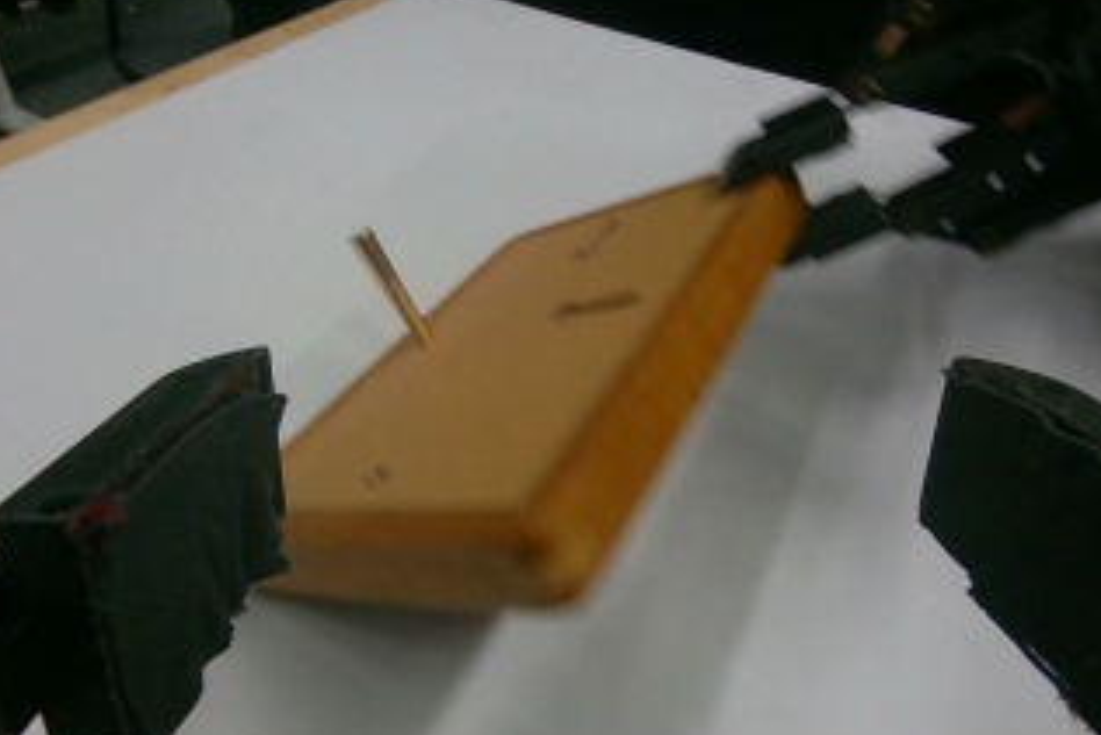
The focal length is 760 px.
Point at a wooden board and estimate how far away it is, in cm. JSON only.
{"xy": [468, 472], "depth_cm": 15.8}
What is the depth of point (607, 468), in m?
0.148
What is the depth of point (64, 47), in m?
1.880
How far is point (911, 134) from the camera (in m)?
0.458
